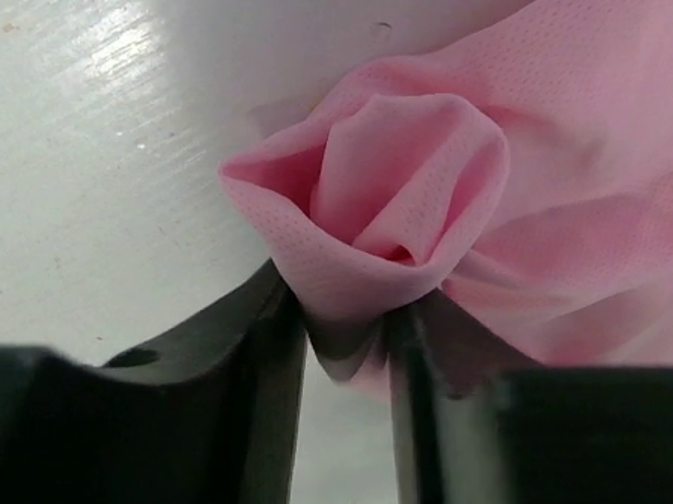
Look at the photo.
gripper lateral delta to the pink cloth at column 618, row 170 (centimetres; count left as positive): -7
